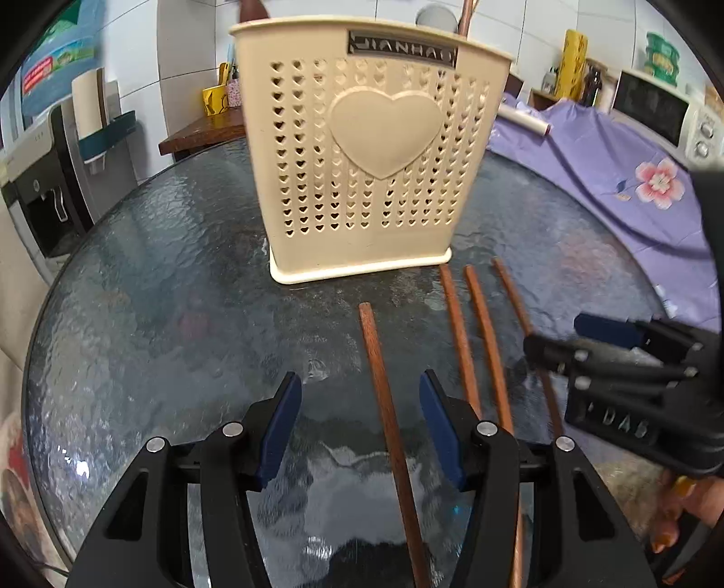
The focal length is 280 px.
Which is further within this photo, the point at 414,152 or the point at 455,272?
the point at 455,272

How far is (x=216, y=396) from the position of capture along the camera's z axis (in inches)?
4.99

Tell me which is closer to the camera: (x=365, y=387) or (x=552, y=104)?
(x=365, y=387)

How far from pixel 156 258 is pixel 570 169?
0.82 m

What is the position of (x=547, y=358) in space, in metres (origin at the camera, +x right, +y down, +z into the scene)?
(0.099, 0.029, 0.123)

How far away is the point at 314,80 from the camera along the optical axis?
8.8 centimetres

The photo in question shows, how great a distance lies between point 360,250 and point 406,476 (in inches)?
5.27

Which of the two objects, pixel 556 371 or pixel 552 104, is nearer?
pixel 556 371

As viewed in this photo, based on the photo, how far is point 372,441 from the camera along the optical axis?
0.12m

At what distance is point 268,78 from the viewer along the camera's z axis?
0.269 ft

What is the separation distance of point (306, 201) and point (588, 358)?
0.16 metres

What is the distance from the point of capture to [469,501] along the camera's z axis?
0.10m

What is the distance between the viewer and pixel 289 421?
3.85 inches

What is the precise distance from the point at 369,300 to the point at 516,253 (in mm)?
152

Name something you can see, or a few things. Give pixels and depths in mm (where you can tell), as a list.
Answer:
- round glass table (172, 289)
- cream perforated utensil holder (362, 149): 121 mm
- yellow mug (215, 97): 628 mm
- microwave (660, 113)

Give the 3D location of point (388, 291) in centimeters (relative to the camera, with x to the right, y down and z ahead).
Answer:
(1.8, -0.8, 18.2)

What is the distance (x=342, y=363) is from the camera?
147 mm

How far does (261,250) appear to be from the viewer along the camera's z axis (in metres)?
0.20
